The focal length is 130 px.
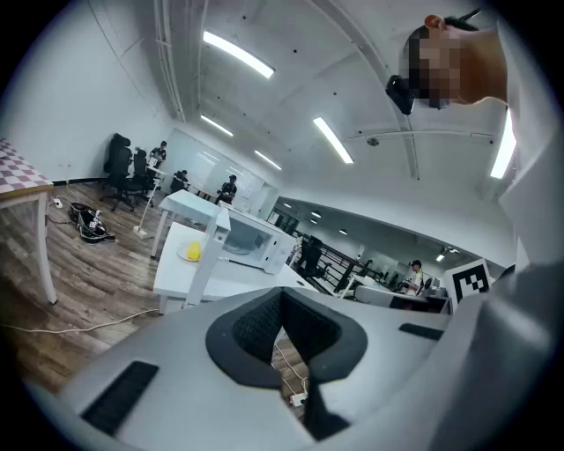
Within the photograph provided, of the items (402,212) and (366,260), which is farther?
(366,260)

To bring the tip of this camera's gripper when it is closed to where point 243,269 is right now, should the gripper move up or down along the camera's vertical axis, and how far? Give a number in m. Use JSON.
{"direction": "down", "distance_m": 0.189}

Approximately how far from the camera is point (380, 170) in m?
2.928

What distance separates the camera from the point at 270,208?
583.4 cm

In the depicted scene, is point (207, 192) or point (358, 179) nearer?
point (358, 179)

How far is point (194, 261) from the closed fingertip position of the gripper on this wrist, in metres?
0.524

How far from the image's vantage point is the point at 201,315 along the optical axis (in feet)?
0.188

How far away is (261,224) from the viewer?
0.675 m

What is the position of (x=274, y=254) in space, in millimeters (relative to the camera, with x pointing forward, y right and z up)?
(730, -33, -172)

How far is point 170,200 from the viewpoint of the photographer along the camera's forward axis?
3.724 feet

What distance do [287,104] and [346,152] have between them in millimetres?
2038

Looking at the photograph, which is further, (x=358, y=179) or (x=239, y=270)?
(x=358, y=179)

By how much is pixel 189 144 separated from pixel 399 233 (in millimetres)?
7737

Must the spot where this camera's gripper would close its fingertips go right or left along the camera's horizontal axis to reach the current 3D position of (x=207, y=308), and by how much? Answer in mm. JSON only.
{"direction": "left", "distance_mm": 50}

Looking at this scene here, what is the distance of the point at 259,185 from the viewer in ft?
19.226

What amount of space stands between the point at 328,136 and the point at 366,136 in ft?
2.173

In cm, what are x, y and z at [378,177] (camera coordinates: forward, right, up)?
(295.0, 258.7, 121.2)

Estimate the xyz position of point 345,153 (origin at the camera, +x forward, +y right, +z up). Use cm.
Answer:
(229.9, 129.1, 137.6)

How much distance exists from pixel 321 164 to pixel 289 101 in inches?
90.61

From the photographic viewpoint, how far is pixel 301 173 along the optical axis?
533.2cm

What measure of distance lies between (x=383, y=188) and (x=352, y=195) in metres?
0.862

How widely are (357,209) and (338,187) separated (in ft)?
3.250

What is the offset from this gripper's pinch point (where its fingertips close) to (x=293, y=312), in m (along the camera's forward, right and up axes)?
(-0.026, 0.002, -0.010)

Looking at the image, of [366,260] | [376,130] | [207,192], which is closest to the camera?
[376,130]

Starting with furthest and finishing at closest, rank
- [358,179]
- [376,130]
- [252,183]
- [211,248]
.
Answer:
[252,183] > [358,179] > [376,130] > [211,248]

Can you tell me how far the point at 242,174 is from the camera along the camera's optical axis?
5.366 m

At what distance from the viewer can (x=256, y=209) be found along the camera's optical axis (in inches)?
236.33
